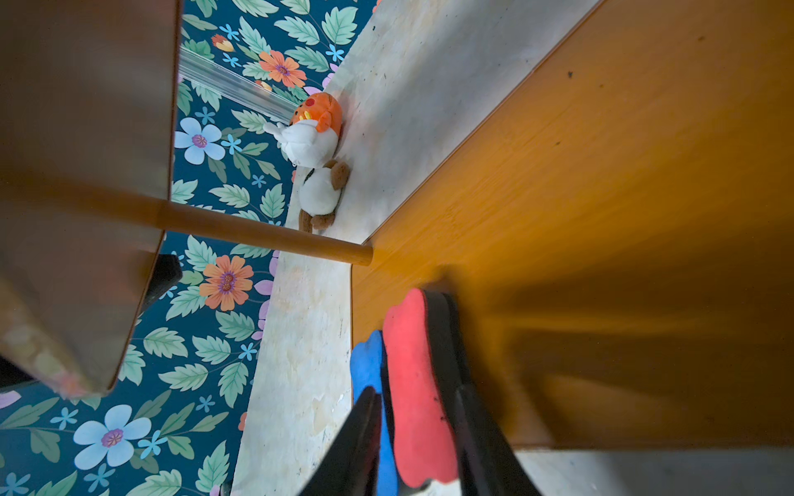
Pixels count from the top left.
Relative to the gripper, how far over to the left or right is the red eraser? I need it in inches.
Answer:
Right: 0.2 inches
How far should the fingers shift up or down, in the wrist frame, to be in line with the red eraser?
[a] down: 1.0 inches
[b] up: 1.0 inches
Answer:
a
